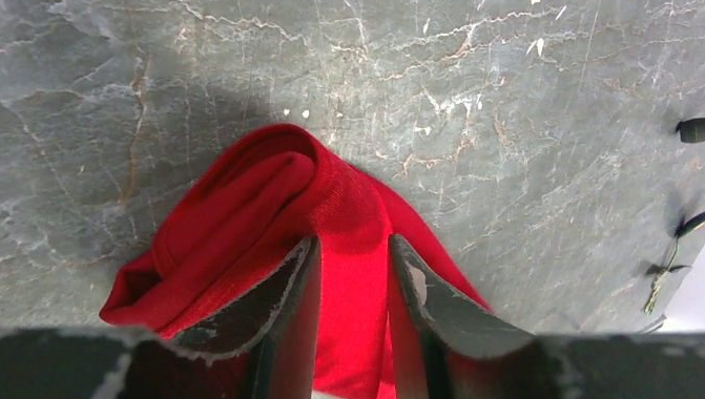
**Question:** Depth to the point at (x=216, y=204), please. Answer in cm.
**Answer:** 14.1 cm

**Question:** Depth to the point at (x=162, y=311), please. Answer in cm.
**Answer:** 13.7 cm

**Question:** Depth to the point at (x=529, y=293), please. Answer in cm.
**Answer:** 34.0 cm

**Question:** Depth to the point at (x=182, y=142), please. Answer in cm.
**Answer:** 13.3 cm

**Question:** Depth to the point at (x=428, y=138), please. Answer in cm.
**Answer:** 19.3 cm

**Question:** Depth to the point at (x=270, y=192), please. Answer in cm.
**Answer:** 14.3 cm

